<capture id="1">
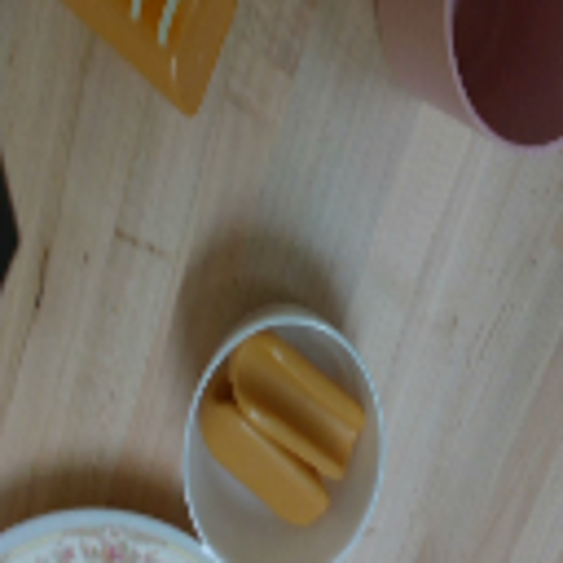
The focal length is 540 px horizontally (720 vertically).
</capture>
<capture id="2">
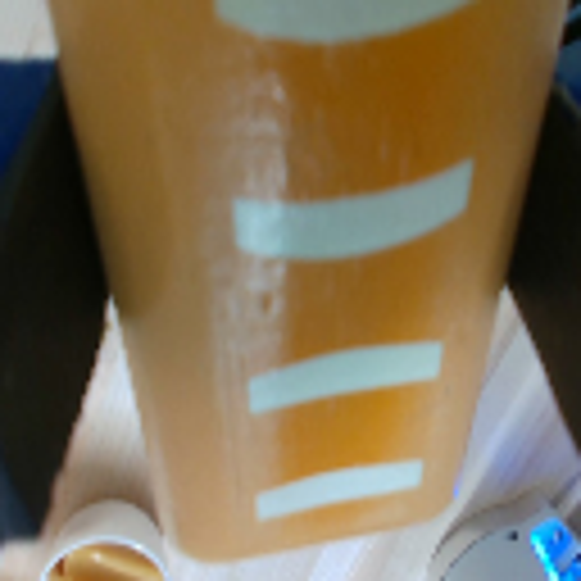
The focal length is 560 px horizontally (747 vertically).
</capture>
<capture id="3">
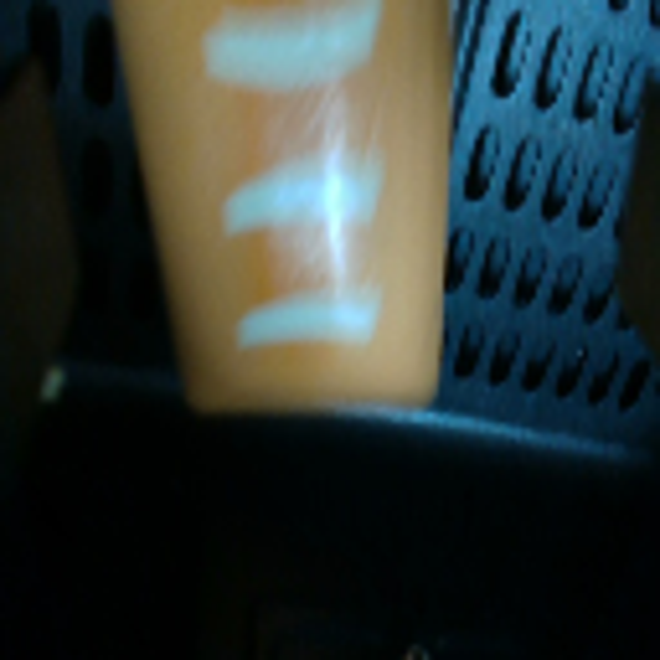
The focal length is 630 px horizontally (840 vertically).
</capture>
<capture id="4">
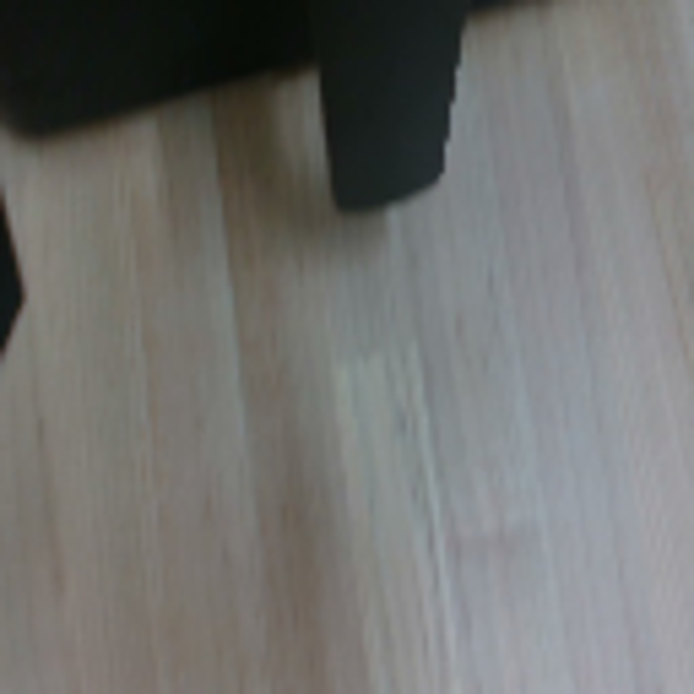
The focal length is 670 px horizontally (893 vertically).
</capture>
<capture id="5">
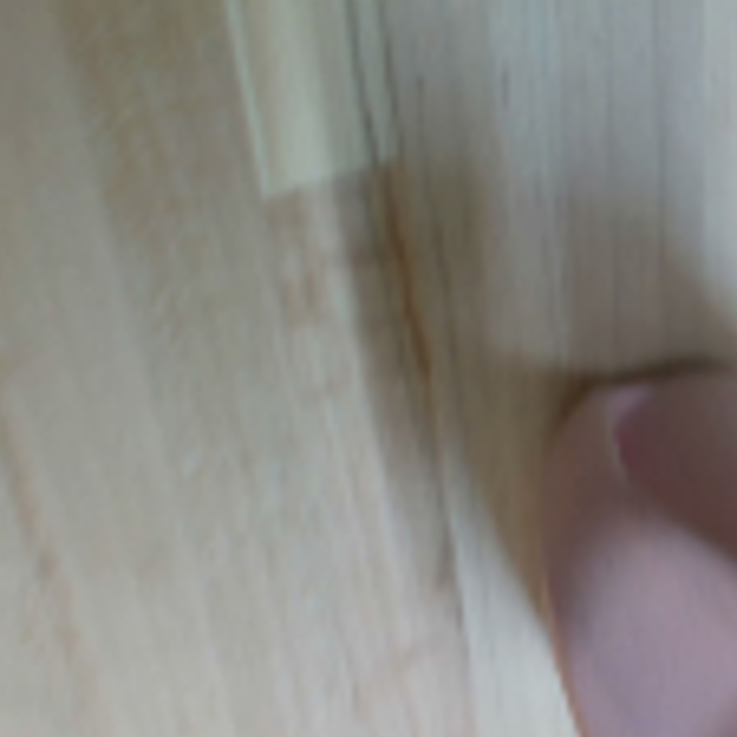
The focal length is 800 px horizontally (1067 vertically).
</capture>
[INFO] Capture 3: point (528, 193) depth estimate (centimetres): 16.7
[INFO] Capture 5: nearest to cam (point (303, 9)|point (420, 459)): point (303, 9)
